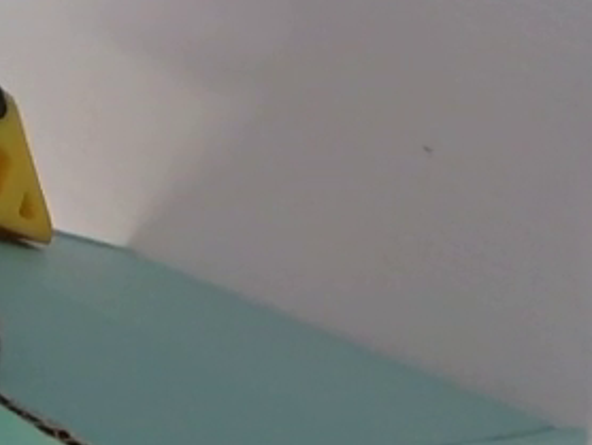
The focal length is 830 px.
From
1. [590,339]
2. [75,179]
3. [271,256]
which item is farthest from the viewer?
[75,179]

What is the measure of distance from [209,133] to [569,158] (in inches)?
4.18

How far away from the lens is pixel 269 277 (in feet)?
0.778

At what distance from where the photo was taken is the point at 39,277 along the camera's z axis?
0.167 metres

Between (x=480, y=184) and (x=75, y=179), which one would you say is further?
(x=75, y=179)

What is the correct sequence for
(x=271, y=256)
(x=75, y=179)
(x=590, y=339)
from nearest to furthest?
(x=590, y=339), (x=271, y=256), (x=75, y=179)

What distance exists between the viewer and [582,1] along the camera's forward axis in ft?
0.682

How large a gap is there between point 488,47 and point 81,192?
13.7cm

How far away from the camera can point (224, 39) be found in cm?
25.6

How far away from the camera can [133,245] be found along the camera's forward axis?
0.261 meters

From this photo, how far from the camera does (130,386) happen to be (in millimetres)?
116

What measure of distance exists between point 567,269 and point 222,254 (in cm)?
9.8

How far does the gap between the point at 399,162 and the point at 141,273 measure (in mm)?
74

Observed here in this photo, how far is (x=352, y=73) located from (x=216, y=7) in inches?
2.09

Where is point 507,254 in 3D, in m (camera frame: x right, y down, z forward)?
(0.053, 0.008, 0.208)

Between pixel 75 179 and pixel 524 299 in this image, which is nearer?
pixel 524 299

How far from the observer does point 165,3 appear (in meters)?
0.268

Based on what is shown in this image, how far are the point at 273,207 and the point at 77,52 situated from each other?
0.311 feet

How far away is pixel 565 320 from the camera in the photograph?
0.199 m

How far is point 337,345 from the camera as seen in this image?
0.213 meters

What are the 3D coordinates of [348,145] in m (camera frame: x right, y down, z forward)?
(0.015, -0.021, 0.232)

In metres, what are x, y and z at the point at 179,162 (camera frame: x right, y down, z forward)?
(-0.035, -0.018, 0.257)

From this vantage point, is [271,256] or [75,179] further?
[75,179]
